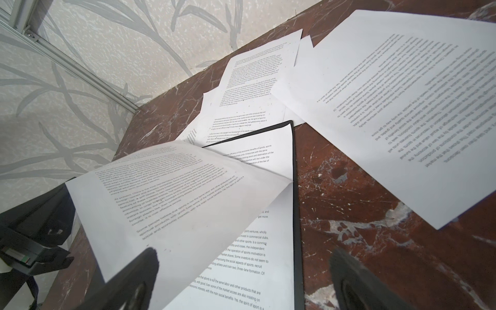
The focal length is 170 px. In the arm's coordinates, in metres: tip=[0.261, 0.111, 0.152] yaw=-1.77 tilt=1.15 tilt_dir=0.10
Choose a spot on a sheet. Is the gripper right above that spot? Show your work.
Sheet: at (393, 86)
Where the gripper would land: (309, 268)
Error right in the image ≈ 0.151 m
Error up in the image ≈ 0.188 m
Image right, in the arm's axes = (cos(yaw), sin(yaw)) = (cos(-1.77), sin(-1.77)) = (-0.198, -0.980)
Image up, in the arm's axes = (-sin(yaw), cos(yaw)) = (0.980, -0.198)
Move = error right × image right + error up × image up = 0.151 × (-0.198, -0.980) + 0.188 × (0.980, -0.198) = (0.154, -0.185) m
Goal = tip + move = (0.261, 0.111) + (0.154, -0.185) = (0.415, -0.074) m
Length of the move = √(0.154² + (-0.185)²) = 0.241 m
Lined up (within 0.02 m)? 0.241 ≥ 0.02, so no
